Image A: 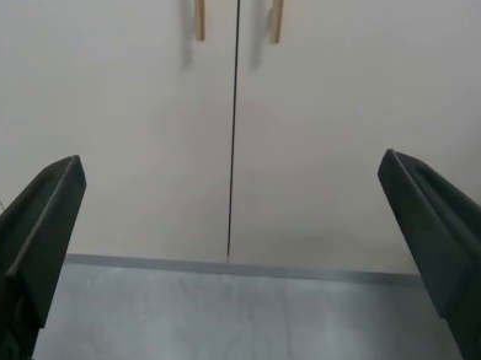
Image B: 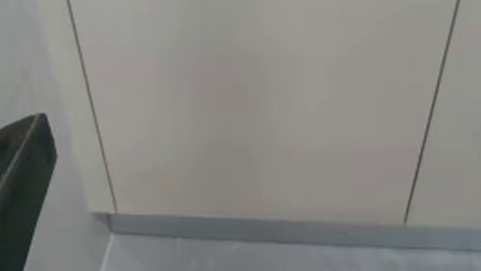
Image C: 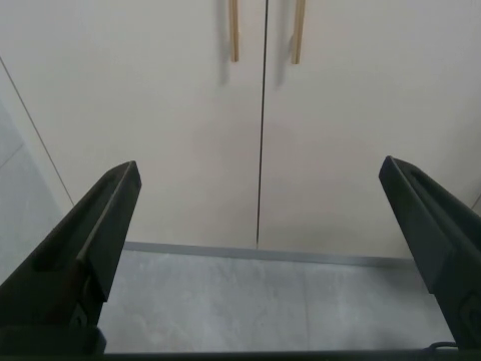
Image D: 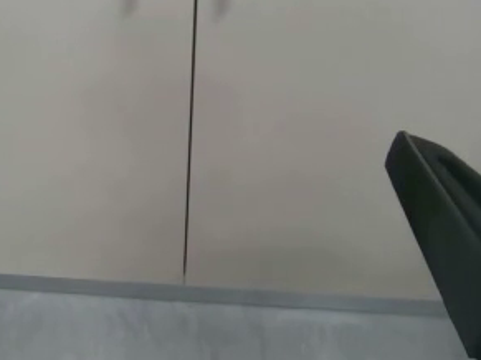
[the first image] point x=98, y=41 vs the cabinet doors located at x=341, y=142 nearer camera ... Point x=98, y=41.
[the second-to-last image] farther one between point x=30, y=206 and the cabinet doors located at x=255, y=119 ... Point x=30, y=206.
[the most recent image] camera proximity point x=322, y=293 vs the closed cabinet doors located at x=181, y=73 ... The closed cabinet doors located at x=181, y=73.
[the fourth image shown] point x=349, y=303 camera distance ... 0.80 m.
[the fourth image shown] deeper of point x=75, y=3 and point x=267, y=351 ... Point x=267, y=351.
